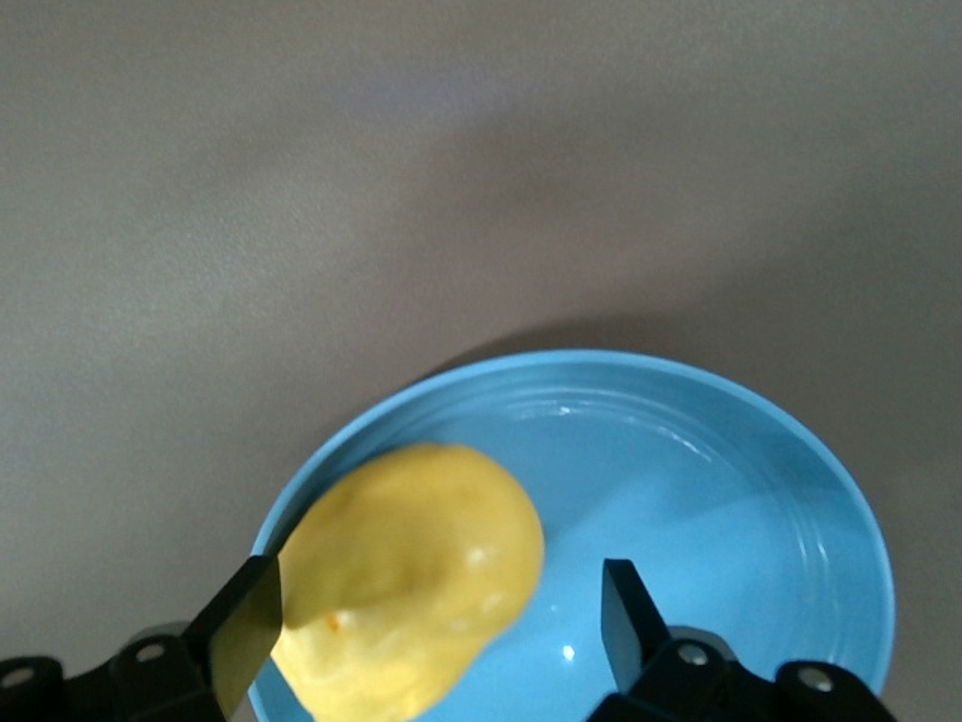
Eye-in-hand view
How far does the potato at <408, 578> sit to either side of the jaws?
left 0.008 metres
